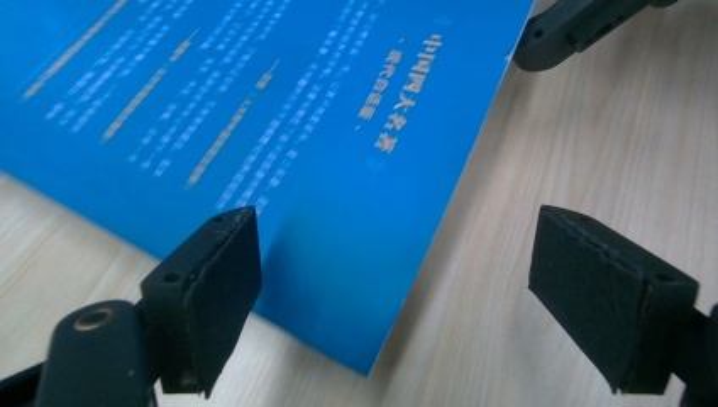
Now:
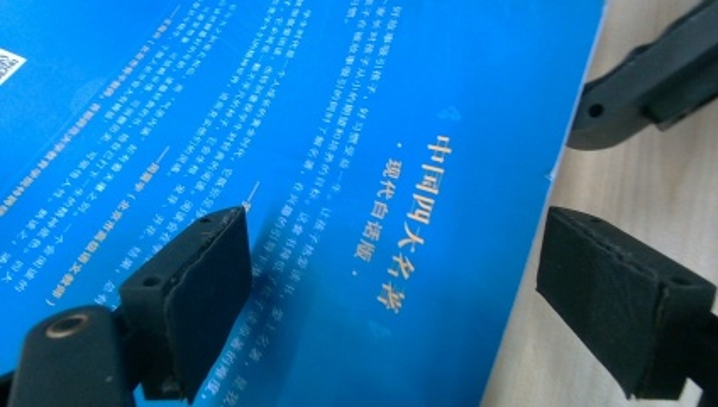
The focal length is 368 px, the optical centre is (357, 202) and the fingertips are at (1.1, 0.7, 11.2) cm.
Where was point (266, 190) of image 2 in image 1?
[285, 67]
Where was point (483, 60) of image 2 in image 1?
out of view
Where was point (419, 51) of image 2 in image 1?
out of view
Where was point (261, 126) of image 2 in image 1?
[282, 18]
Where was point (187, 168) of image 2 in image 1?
[215, 46]
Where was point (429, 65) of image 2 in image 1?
out of view
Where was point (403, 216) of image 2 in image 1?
[400, 88]
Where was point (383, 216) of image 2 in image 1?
[383, 88]
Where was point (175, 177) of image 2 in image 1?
[204, 52]
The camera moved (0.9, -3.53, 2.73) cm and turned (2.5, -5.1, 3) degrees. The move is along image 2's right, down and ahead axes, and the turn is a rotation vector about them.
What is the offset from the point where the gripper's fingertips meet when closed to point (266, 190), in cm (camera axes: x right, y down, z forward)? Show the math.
In image 1: (285, 67)
Lens distortion: small
With the camera's turn undone = (285, 67) rotated by (-2.5, 5.1, -3) degrees = (313, 90)
Shift in y = 90 − 190 = -100 px
Pixels from centre = 90 − 202 = -112 px
Depth = (focal length × move down − pixels from centre × move ahead) ÷ shift = (368 × (-3.53) − (-112) × 2.73) ÷ (-100) = (-1299.04 − (-305.76)) ÷ (-100) = -993.28 ÷ (-100) = 9.9 cm
Right of the camera = (x − centre x) × depth ÷ focal length = (266 − 357) × 9.9 ÷ 368 = -2.4 cm
Down from the camera = (y − centre y) × depth ÷ focal length = (190 − 202) × 9.9 ÷ 368 = -0.3 cm
Offset = (right, down, depth) − fingertips = (-2.4, -0.3, 9.9) − (1.1, 0.7, 11.2) = (-3.5, -1.0, -1.3) cm
Between the fingers? maybe
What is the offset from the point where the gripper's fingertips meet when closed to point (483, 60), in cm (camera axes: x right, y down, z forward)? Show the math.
In image 1: out of view, so can't triangulate
Estimated depth ≈ 9.1 cm
Right of the camera = (x − centre x) × depth ÷ focal length = (483 − 357) × 9.1 ÷ 368 = 3.1 cm
Down from the camera = (y − centre y) × depth ÷ focal length = (60 − 202) × 9.1 ÷ 368 = -3.5 cm
Offset = (right, down, depth) − fingertips = (3.1, -3.5, 9.1) − (1.1, 0.7, 11.2) = (2.0, -4.2, -2.1) cm
Between the fingers? no
